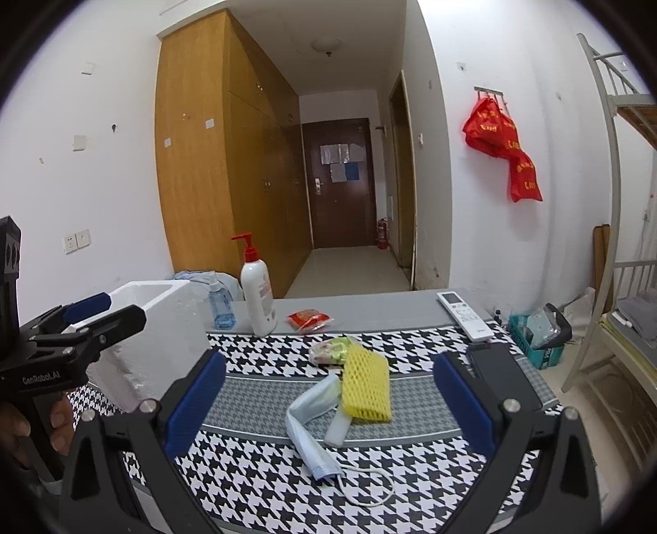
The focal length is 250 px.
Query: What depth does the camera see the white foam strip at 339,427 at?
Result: 10.2 inches
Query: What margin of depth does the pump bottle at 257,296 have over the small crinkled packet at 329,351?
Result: 3.0 inches
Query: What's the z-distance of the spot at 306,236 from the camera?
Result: 142.0 inches
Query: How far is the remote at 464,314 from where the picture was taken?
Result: 17.3 inches
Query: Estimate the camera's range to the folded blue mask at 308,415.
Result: 10.8 inches
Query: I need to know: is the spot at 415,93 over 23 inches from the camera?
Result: Yes
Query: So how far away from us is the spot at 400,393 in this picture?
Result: 12.2 inches
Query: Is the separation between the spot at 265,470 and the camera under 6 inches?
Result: No
